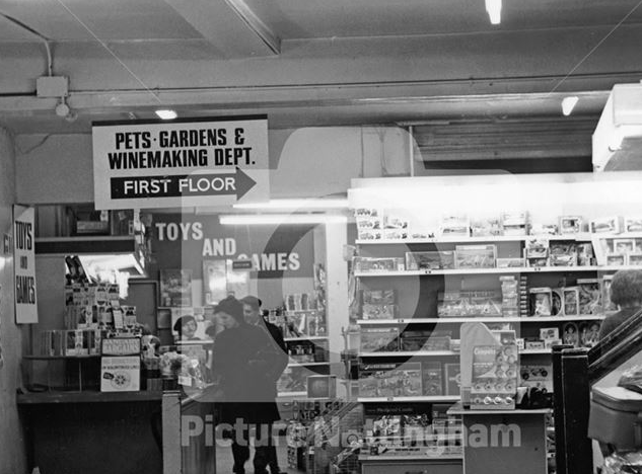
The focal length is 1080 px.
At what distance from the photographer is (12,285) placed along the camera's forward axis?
10128 mm

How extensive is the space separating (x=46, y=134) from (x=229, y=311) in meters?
2.55

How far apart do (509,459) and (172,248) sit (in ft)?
36.0

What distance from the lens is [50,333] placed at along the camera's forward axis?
10.1 m

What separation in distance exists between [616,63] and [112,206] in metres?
3.96

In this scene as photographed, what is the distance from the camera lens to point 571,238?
9719 millimetres

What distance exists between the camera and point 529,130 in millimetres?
11241

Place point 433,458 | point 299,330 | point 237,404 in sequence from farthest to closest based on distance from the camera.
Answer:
1. point 299,330
2. point 237,404
3. point 433,458

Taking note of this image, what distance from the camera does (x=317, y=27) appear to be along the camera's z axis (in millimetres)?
8274

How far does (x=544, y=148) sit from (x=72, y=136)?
16.7 feet

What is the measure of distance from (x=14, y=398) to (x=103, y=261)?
4721mm

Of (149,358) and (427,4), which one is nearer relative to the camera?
(427,4)

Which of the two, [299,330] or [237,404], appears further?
[299,330]

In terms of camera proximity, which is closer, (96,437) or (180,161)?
(180,161)

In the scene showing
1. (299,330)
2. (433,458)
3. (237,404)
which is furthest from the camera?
(299,330)

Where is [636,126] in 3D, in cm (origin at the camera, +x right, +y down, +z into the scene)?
(134, -47, 460)

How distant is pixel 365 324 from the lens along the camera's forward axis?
988 cm

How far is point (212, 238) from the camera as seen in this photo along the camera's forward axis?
569 inches

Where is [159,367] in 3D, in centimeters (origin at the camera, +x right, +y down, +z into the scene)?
(-140, 113, 941)

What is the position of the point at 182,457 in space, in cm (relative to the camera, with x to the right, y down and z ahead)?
(-112, 178, 870)

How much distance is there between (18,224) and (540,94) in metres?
5.05

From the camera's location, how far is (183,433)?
347 inches

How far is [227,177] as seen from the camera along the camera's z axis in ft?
24.6
